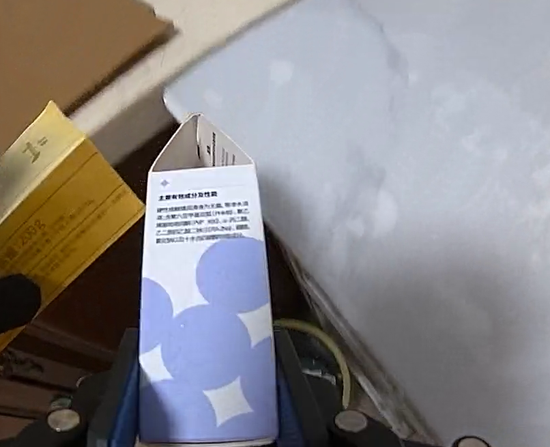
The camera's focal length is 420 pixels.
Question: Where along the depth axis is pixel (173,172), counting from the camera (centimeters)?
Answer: Pixel (173,172) has a depth from the camera of 12.6 cm.

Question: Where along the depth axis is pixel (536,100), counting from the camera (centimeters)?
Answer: Pixel (536,100) has a depth from the camera of 19.6 cm.

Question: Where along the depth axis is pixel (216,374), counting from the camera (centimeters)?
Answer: Pixel (216,374) has a depth from the camera of 9.7 cm.

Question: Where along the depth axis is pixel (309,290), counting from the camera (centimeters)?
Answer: Pixel (309,290) has a depth from the camera of 18.6 cm.

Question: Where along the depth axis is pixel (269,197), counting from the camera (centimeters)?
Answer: Pixel (269,197) has a depth from the camera of 20.5 cm.

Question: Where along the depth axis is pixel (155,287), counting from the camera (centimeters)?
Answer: Pixel (155,287) has a depth from the camera of 10.6 cm.

